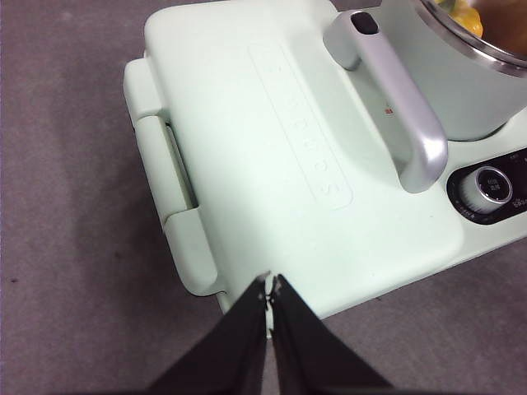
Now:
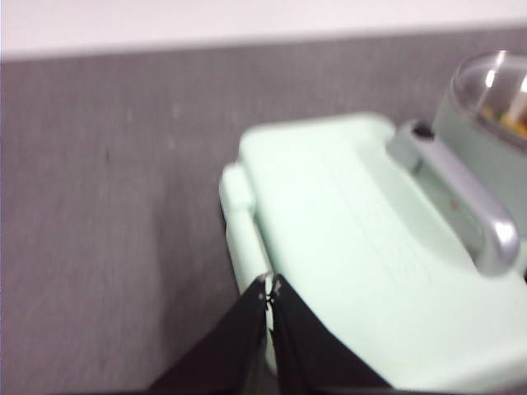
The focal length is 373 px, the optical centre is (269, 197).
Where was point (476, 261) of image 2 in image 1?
[401, 175]
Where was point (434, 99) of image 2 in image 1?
out of view
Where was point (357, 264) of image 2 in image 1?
[279, 182]
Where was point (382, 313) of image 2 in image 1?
[300, 235]
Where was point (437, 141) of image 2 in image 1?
[380, 35]
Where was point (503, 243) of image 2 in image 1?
[430, 160]
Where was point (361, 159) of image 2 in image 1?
[294, 49]
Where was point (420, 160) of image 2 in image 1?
[358, 57]
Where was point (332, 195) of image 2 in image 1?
[257, 98]
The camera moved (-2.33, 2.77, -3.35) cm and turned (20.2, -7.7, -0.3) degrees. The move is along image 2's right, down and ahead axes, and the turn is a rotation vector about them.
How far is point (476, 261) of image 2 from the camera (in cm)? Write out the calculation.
In image 1: (401, 175)
Lens distortion: small
Corrected for the turn = (401, 175) rotated by (-20.2, 7.7, 0.3) degrees = (468, 314)
Shift in y = 314 − 261 = 53 px
Pixels from centre = 314 − 197 = 117 px
Depth = (focal length × move down − pixels from centre × move ahead) ÷ shift = (373 × 2.77 − 117 × (-3.35)) ÷ 53 = (1033.21 − (-391.95)) ÷ 53 = 1425.16 ÷ 53 = 26.9 cm
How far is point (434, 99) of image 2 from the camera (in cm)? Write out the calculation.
In image 1: out of view, so can't triangulate
Depth ≈ 60.9 cm
